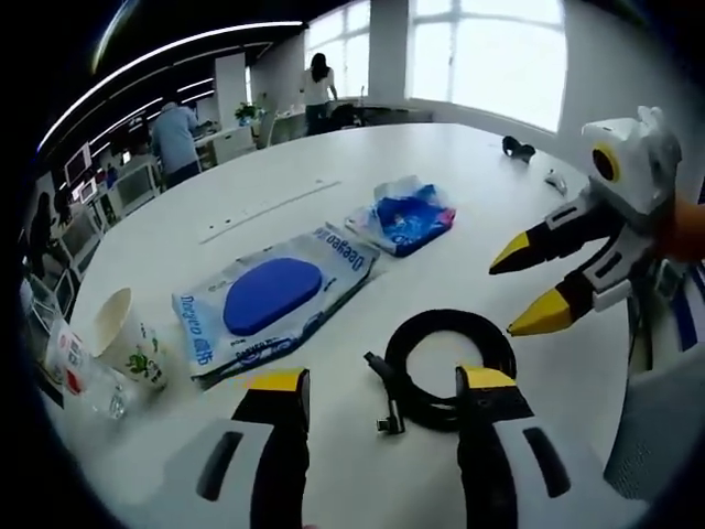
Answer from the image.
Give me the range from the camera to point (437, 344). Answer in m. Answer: approximately 0.187m
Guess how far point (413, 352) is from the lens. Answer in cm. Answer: approximately 18.2cm
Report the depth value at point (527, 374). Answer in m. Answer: approximately 0.159m
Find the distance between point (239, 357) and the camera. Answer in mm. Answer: approximately 161mm
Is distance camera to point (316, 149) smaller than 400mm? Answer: no
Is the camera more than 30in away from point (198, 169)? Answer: yes
